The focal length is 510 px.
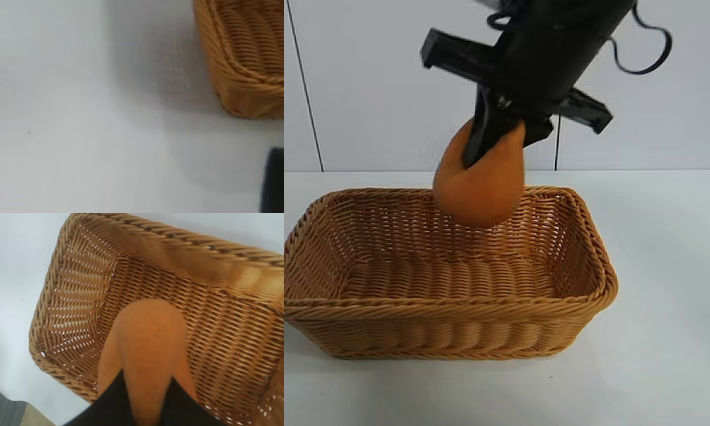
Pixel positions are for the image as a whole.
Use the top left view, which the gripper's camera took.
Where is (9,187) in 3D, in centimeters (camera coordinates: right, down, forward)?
(-10.4, 6.3, 39.4)

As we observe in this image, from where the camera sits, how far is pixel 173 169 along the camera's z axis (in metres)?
0.43

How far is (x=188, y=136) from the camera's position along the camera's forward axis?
1.470ft

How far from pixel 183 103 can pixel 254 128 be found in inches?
2.57

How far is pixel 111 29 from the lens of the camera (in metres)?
0.51

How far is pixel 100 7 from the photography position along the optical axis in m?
0.52

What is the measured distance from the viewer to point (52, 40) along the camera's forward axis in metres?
0.49

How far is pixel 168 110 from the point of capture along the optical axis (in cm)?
46.1

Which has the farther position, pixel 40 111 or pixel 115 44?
pixel 115 44

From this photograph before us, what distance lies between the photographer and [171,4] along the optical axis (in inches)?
21.30

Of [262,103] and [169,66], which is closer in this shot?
[262,103]

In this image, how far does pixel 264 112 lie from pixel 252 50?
82mm

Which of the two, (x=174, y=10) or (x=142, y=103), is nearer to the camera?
(x=142, y=103)

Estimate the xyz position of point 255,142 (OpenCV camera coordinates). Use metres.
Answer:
(0.098, 0.031, 0.456)

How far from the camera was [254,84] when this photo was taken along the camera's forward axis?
374mm

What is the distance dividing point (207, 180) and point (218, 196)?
1.5 centimetres

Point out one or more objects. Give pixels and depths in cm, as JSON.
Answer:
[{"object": "basket", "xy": [247, 83], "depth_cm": 37.6}]

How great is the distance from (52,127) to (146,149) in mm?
83
